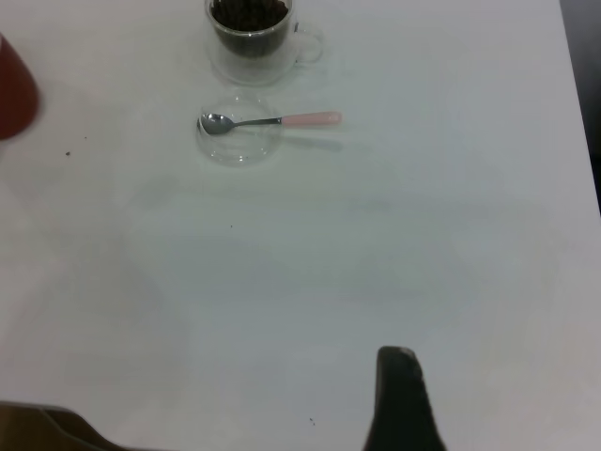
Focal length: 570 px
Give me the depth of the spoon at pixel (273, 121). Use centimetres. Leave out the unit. 58.6
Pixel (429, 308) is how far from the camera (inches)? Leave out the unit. 19.4
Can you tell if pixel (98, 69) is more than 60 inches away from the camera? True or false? False.
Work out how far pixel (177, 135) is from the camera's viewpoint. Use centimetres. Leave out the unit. 58.0
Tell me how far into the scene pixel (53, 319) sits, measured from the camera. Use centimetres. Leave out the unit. 48.9
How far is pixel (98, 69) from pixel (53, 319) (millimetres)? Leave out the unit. 284
